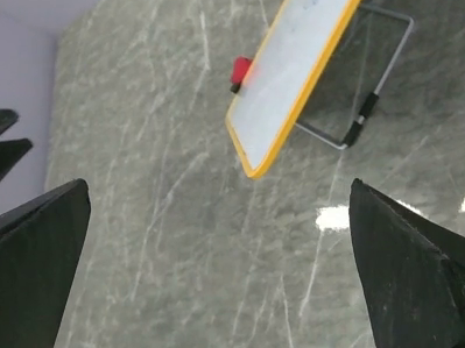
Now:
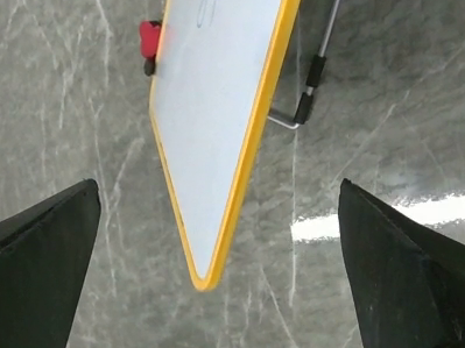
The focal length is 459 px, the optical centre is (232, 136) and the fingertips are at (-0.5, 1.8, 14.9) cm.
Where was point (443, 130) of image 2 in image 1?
[464, 159]
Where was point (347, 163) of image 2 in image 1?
[380, 183]
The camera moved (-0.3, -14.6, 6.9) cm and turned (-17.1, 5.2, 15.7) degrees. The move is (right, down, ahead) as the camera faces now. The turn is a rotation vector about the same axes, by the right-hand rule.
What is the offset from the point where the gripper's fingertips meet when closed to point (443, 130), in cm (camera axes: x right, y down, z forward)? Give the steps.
Same point in image 1: (464, 159)
Lens distortion: small
With the camera's turn undone = (464, 159) rotated by (17.1, -5.2, -15.7) degrees = (403, -37)
Parallax in y = -37 − 130 = -167 px
Pixels from centre = -37 − 136 = -173 px
Depth = (focal length × move down − pixels from centre × move ahead) ÷ parallax = (459 × (-14.6) − (-173) × 6.9) ÷ (-167) = (-6701.4 − (-1193.7)) ÷ (-167) = -5507.7 ÷ (-167) = 33.0 cm
Right of the camera = (x − centre x) × depth ÷ focal length = (443 − 232) × 33.0 ÷ 459 = 15.2 cm
Down from the camera = (y − centre y) × depth ÷ focal length = (130 − 136) × 33.0 ÷ 459 = -0.4 cm
Offset = (right, down, depth) − fingertips = (15.2, -0.4, 33.0) − (-0.5, 1.8, 14.9) = (15.7, -2.2, 18.1) cm
Between the fingers? no
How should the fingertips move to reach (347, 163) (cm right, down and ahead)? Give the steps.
Same point in image 1: (380, 183)
Lens distortion: small
With the camera's turn undone = (380, 183) rotated by (17.1, -5.2, -15.7) degrees = (327, 10)
Parallax in y = 10 − 163 = -153 px
Pixels from centre = 10 − 136 = -126 px
Depth = (focal length × move down − pixels from centre × move ahead) ÷ parallax = (459 × (-14.6) − (-126) × 6.9) ÷ (-153) = (-6701.4 − (-869.4)) ÷ (-153) = -5832 ÷ (-153) = 38.1 cm
Right of the camera = (x − centre x) × depth ÷ focal length = (347 − 232) × 38.1 ÷ 459 = 9.5 cm
Down from the camera = (y − centre y) × depth ÷ focal length = (163 − 136) × 38.1 ÷ 459 = 2.2 cm
Offset = (right, down, depth) − fingertips = (9.5, 2.2, 38.1) − (-0.5, 1.8, 14.9) = (10.0, 0.4, 23.2) cm
Between the fingers? no
